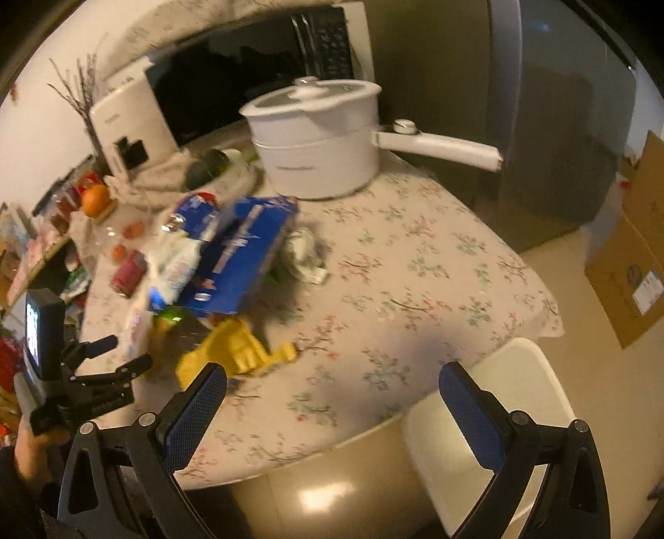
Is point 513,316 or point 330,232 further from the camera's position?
point 330,232

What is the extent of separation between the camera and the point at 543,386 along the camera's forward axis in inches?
9.87

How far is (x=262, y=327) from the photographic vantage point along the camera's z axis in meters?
0.296

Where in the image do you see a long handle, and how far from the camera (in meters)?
(443,148), 0.321 meters

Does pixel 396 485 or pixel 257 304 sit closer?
pixel 257 304

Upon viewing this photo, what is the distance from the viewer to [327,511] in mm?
384

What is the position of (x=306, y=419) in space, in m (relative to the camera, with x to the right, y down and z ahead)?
(-0.026, 0.125, 0.227)

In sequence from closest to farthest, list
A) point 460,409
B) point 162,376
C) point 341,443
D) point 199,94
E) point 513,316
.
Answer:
point 460,409 < point 341,443 < point 513,316 < point 162,376 < point 199,94

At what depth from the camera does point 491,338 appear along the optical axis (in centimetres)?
24.0

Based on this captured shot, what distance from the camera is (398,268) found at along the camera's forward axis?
0.317 m

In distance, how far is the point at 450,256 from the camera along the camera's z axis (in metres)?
0.314

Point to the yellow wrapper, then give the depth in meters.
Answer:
(236,353), 0.250 meters

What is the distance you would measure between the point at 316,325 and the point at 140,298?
250 millimetres

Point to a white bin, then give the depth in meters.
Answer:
(529, 380), 0.279 meters

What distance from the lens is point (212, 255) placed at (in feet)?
0.815

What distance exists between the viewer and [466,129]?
407 mm

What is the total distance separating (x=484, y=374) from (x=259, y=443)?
0.327m

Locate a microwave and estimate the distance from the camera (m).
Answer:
(257, 78), 0.385 m

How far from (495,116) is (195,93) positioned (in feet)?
1.964

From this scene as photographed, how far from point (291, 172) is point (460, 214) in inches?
10.90

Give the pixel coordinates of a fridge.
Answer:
[560, 103]

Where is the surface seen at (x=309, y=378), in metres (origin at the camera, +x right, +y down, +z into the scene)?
(-0.024, 0.090, 0.252)
